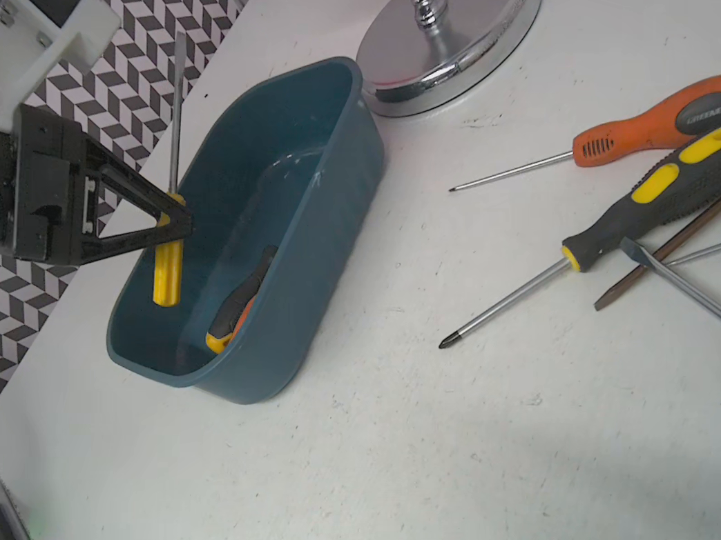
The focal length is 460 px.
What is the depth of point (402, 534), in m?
0.22
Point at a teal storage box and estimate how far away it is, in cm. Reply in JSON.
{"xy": [284, 174], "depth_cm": 40.5}
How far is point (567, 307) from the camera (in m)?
0.22
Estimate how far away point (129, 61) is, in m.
0.61
